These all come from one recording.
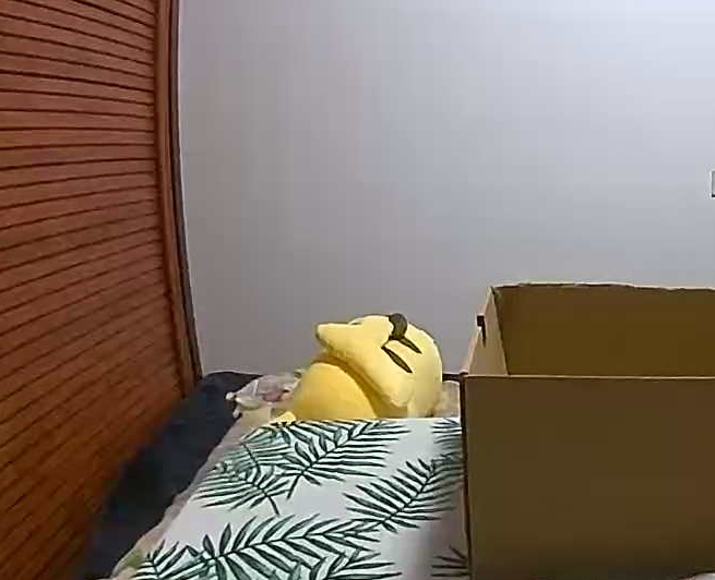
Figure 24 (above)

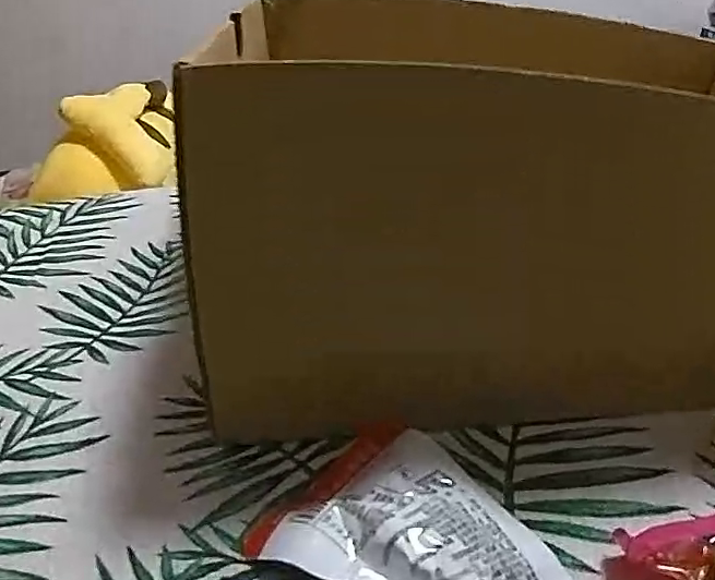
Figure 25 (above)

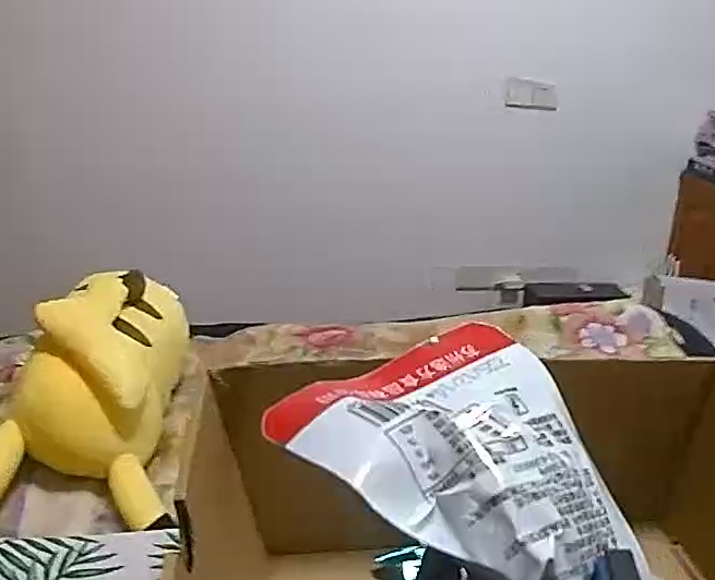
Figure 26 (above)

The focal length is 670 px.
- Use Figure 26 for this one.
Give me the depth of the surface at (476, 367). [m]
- approx. 0.14 m
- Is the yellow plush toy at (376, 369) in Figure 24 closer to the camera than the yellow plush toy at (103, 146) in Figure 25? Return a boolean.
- false
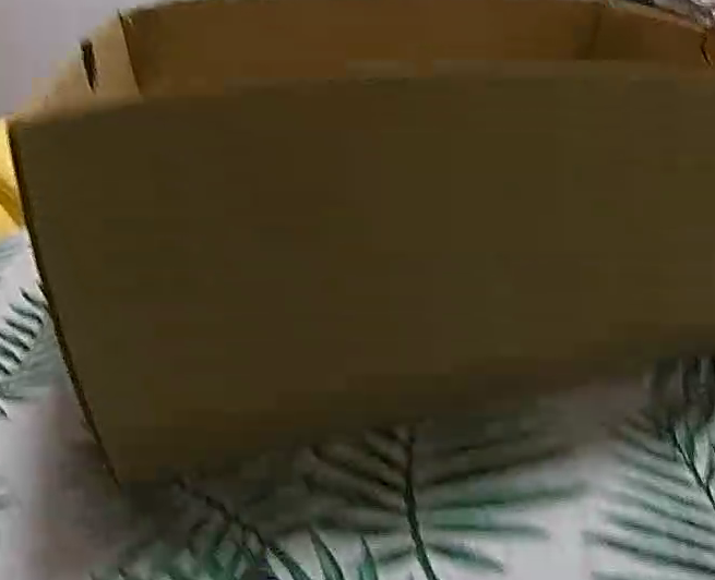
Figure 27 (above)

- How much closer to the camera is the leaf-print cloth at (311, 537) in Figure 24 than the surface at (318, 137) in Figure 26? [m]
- 1.52 m
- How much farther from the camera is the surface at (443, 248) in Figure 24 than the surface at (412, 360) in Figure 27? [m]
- 1.97 m
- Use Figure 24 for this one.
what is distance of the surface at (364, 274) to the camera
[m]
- approx. 2.25 m
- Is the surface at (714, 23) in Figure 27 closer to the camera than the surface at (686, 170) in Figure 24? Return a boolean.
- true
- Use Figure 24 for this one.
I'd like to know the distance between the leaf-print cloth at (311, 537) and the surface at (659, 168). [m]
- approx. 1.96 m
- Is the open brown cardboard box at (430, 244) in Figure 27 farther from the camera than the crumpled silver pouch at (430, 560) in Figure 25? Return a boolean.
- true
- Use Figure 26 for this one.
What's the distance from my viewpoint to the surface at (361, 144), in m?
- approx. 1.96 m
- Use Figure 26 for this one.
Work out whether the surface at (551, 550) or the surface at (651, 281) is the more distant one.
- the surface at (651, 281)
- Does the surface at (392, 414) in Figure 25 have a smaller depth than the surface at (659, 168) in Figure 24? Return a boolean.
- true
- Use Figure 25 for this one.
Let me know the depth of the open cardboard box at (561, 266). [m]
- approx. 0.19 m
